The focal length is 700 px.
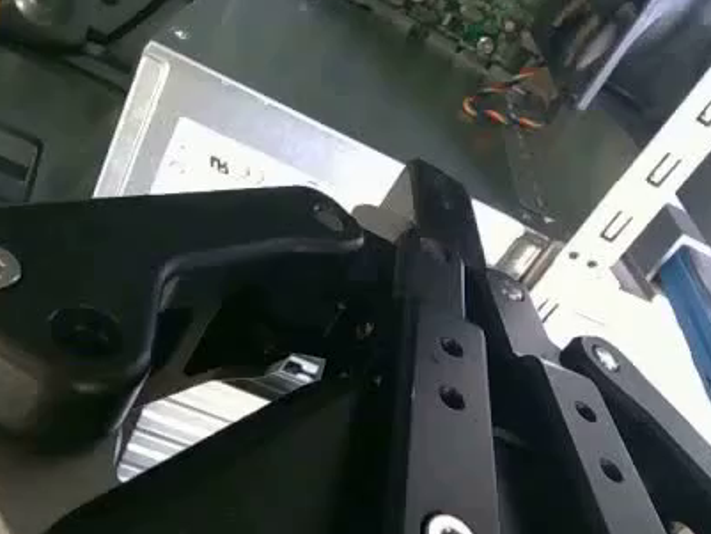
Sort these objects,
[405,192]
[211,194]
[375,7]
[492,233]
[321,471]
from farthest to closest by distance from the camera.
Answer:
1. [375,7]
2. [492,233]
3. [405,192]
4. [211,194]
5. [321,471]

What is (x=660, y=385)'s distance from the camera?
0.471 m

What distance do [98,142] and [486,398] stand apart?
0.294 meters

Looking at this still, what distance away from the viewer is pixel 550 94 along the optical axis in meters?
0.287

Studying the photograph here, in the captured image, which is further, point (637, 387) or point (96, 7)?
point (96, 7)

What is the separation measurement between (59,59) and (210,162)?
191 mm

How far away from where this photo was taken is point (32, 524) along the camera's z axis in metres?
0.065

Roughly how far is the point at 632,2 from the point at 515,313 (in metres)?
0.130

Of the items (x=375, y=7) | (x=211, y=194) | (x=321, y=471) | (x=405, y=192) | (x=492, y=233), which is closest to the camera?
(x=321, y=471)

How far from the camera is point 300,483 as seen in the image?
0.238 ft

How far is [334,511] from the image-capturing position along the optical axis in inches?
2.80

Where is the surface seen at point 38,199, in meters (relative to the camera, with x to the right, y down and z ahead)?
(-0.116, -0.025, 0.264)

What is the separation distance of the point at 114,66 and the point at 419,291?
311 millimetres

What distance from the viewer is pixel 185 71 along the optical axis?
0.206 metres

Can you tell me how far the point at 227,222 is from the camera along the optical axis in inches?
3.88

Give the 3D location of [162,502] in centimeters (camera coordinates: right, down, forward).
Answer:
(-1.7, 2.1, 6.4)

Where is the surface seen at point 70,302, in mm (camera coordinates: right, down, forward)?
(-29, 4, 74)

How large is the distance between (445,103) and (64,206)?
21.7cm

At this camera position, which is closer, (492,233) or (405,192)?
(405,192)

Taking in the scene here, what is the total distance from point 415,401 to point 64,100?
32.5 centimetres

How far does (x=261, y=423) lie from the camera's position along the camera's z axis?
0.079 m

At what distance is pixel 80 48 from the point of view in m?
0.360

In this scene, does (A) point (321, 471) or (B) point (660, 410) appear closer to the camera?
(A) point (321, 471)
